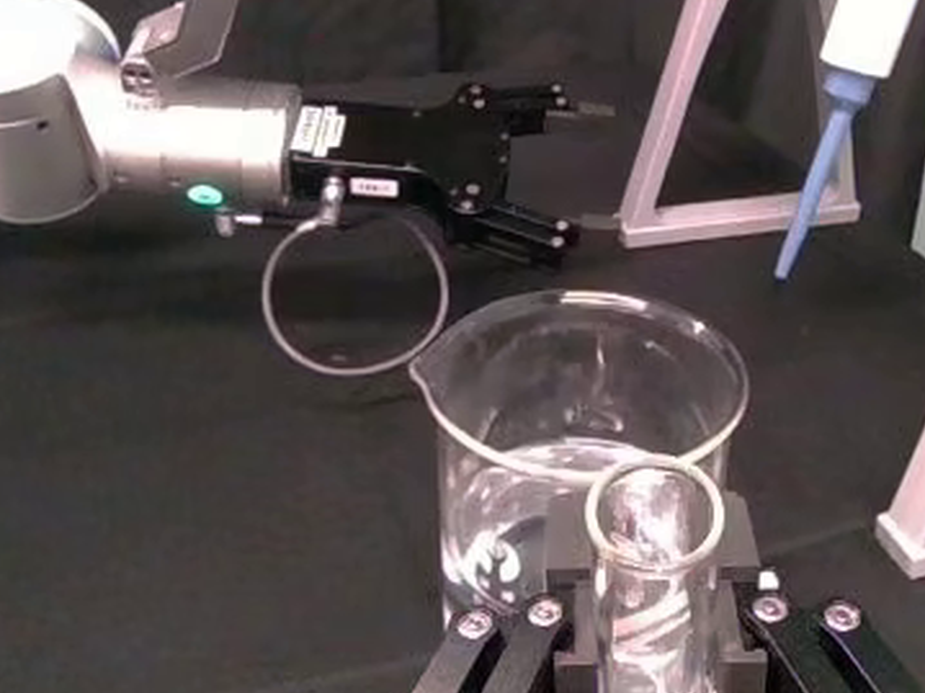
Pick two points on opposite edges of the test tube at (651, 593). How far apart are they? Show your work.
Physical size ≈ 1.6 cm
Endpoints: (596, 593), (712, 593)
Apparent size = 712 − 596 = 116 px
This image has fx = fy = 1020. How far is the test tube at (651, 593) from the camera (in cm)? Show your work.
Depth = focal length × physical size / apparent size = 1020 × 1.6 / 116 = 14.1 cm
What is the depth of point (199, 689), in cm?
33.3
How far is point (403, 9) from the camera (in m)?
0.881
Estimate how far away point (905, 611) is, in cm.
37.6
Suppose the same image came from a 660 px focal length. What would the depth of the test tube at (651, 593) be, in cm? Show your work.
Depth = focal length × physical size / apparent size = 660 × 1.6 / 116 = 9.1 cm
